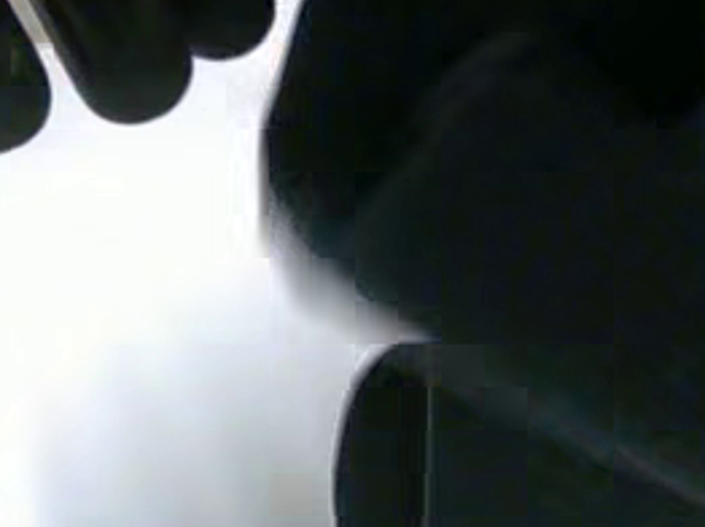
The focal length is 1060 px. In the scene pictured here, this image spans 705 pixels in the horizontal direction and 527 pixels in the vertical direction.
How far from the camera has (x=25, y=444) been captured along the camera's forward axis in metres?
0.344

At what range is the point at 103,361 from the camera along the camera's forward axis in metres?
0.363

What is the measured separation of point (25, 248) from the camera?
17.48 inches

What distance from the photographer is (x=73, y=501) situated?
1.042 ft

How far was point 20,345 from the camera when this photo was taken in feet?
1.276

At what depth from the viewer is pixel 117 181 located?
18.20 inches

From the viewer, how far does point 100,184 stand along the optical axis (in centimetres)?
46.5

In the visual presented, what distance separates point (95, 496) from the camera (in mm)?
317

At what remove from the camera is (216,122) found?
47.2cm
